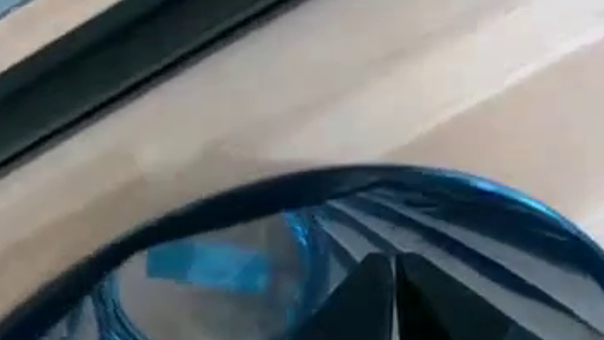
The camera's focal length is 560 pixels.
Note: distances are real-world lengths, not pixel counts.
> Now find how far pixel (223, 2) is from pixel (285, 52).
2.3cm.
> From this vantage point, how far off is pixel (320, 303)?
16.4cm.
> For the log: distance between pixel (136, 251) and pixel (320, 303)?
5.8cm.
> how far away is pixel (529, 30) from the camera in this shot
15.7cm.
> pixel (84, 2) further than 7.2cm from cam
Yes.
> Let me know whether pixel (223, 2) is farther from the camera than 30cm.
No.
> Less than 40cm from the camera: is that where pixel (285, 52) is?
Yes.
